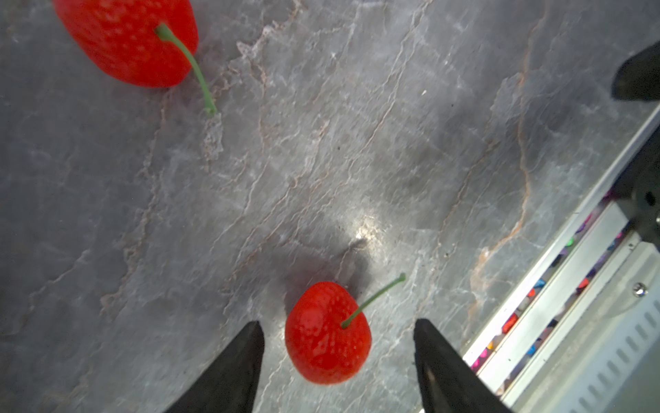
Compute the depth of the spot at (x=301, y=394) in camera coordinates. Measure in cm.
Roughly 13.1 cm from the viewpoint.
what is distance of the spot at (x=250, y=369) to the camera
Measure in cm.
Maybe 8.3 cm.
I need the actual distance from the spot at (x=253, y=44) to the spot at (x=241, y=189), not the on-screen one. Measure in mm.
About 63 mm, straight-line.
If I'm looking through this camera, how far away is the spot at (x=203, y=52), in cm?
The camera is 10.4 cm from the spot at (x=203, y=52).
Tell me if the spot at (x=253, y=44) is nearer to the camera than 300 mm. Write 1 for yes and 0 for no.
1
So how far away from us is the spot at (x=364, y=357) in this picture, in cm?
It's 10.5 cm away.
